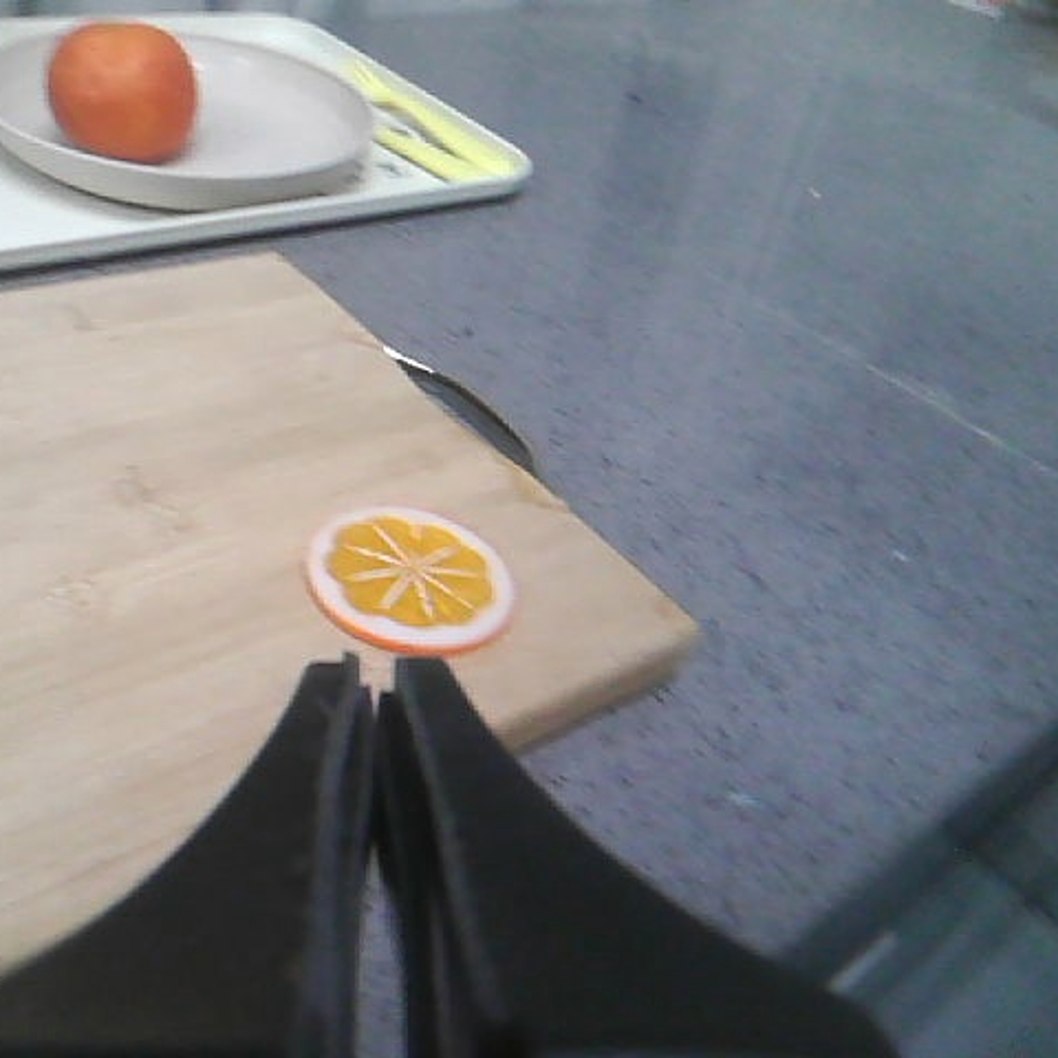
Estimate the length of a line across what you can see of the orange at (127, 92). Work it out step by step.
Actual size: about 6.7 cm
Opposite edges: (49, 92), (197, 92)
Apparent size = 197 - 49 = 148 px
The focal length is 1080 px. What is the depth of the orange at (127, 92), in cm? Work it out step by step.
Depth = focal length * actual size / apparent size = 1080 * 6.7 / 148 = 48.9 cm
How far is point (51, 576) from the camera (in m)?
0.287
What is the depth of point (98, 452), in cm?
33.2
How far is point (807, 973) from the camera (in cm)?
26.1
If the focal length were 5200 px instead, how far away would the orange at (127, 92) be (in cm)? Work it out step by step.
Depth = focal length * actual size / apparent size = 5200 * 6.7 / 148 = 235.4 cm
